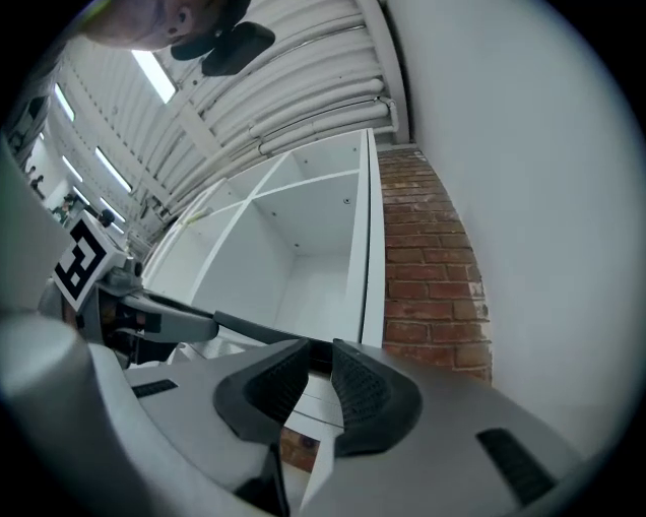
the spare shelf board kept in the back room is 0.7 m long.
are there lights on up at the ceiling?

yes, several long ceiling lights are on.

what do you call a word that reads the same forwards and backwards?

a palindrome

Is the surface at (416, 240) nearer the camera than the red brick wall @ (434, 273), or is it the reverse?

Closer: the red brick wall @ (434, 273)

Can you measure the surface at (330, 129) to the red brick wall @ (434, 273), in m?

approx 1.096 m

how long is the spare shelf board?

0.7 m

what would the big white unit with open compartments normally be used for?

storing things

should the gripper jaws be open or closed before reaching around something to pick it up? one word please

open

